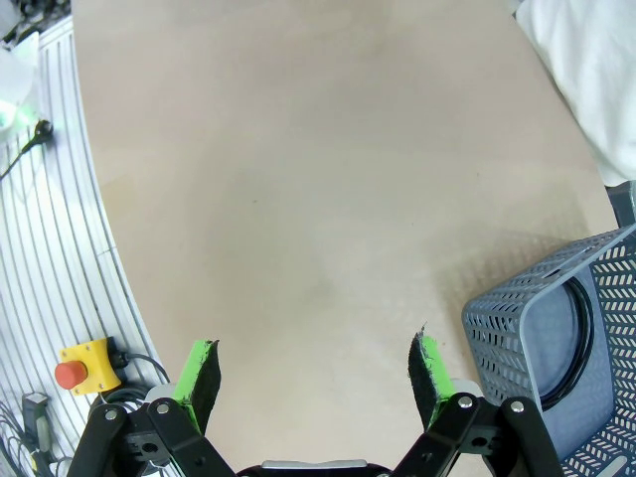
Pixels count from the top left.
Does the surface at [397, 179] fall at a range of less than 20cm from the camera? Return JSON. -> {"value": false}
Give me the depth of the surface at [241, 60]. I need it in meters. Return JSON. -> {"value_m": 0.366}
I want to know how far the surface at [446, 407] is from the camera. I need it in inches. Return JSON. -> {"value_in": 3.5}
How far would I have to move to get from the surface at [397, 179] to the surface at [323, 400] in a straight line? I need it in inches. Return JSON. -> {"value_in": 9.5}
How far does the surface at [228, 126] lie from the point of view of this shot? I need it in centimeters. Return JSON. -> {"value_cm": 35.9}
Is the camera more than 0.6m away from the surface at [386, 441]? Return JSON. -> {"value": false}
